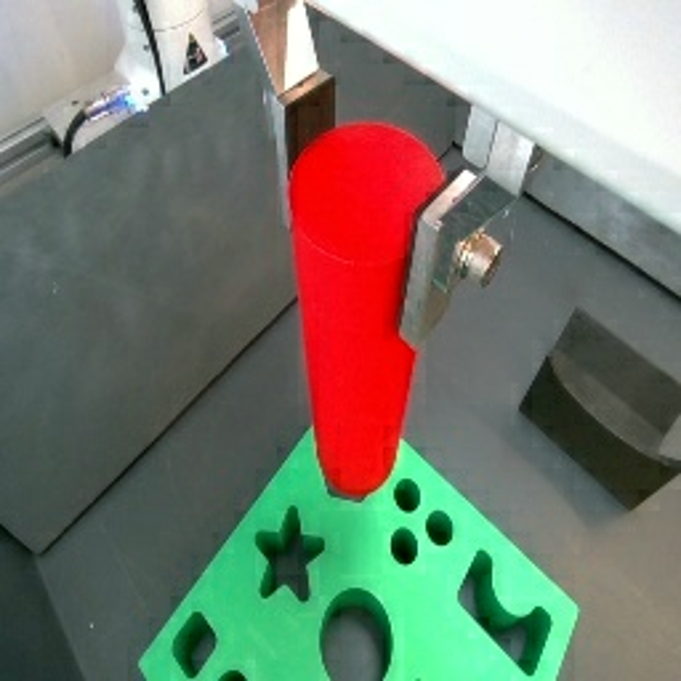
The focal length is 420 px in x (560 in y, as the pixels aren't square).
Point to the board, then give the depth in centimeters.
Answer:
(238, 631), 30.6 centimeters

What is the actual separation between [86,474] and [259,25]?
37.6 centimetres

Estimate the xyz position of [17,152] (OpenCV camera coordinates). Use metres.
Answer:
(-0.488, -0.221, 0.638)

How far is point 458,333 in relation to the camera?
19.16 inches

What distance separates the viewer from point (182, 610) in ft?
1.026

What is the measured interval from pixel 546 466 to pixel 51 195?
50.1 cm

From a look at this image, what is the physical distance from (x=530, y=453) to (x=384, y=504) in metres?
0.174

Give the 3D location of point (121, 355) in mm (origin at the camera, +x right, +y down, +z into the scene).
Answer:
(-206, 9, 404)

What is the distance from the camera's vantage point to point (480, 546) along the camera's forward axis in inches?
13.03

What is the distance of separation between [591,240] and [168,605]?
1.950ft

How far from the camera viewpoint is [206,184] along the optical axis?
437mm

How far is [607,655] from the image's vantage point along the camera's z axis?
0.341 metres

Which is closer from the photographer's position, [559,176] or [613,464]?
[613,464]

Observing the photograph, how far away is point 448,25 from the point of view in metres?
0.074

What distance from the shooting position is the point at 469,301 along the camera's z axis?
508 millimetres

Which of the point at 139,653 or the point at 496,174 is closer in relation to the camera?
the point at 496,174

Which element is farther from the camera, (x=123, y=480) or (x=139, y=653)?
(x=123, y=480)

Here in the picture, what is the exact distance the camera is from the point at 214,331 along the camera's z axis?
0.454 m
